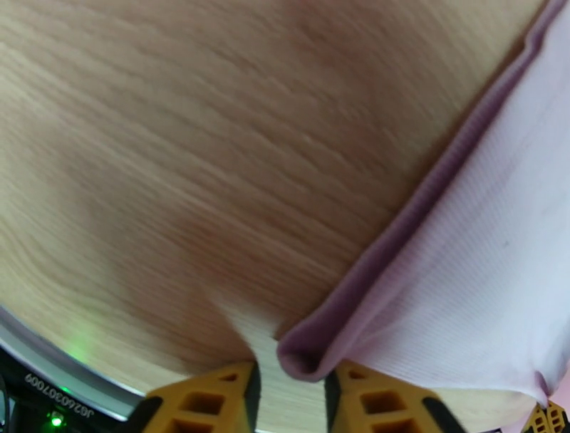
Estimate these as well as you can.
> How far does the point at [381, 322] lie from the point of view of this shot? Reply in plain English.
Looks like 8.0 centimeters.
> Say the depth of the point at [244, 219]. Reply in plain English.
About 6.0 centimeters from the camera.
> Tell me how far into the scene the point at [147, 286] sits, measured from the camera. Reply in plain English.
Maybe 6.7 centimeters.
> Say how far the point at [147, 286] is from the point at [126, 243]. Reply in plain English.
Straight line: 1.3 centimeters.
